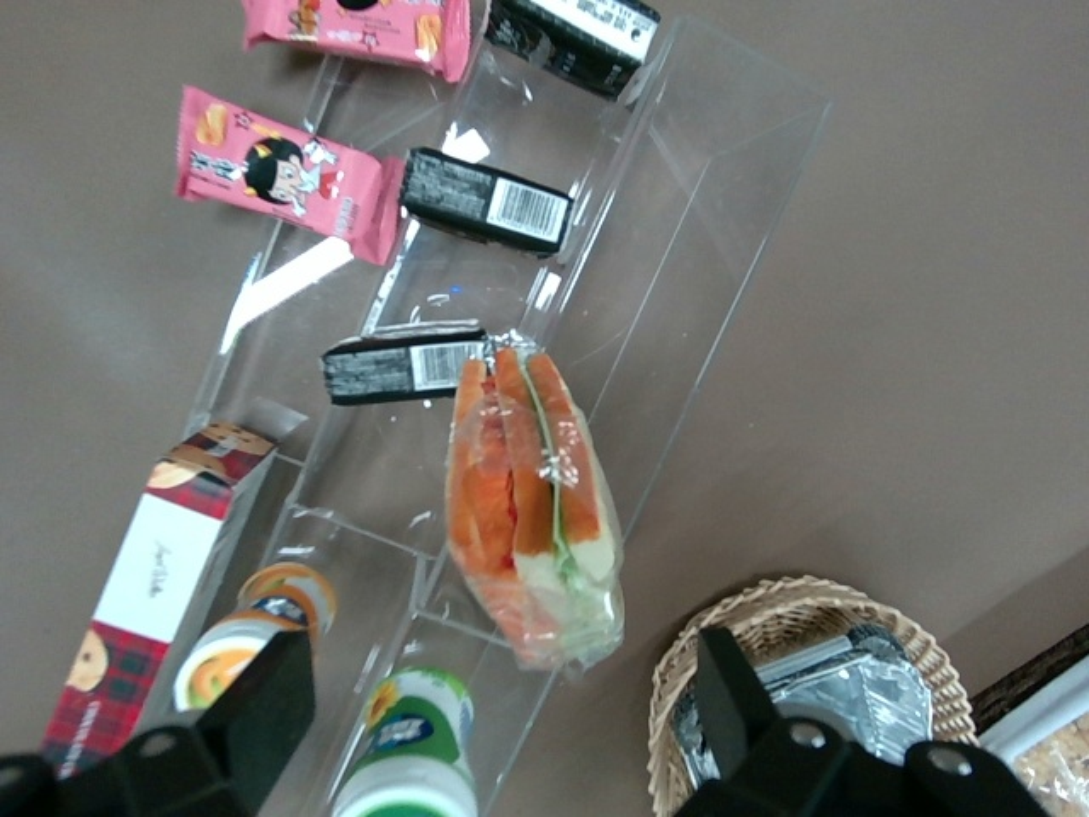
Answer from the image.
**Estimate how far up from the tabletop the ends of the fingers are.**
29.7 centimetres

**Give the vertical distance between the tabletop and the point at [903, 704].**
8.2 centimetres

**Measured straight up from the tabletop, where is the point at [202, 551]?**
11.3 centimetres

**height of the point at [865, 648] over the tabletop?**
7.8 centimetres

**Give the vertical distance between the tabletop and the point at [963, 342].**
0.0 centimetres

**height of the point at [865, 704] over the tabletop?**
7.8 centimetres

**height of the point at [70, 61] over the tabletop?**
0.0 centimetres

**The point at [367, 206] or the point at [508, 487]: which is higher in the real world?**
The point at [508, 487]

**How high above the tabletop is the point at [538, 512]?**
24.4 centimetres

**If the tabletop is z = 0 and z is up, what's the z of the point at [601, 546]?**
25.7 centimetres

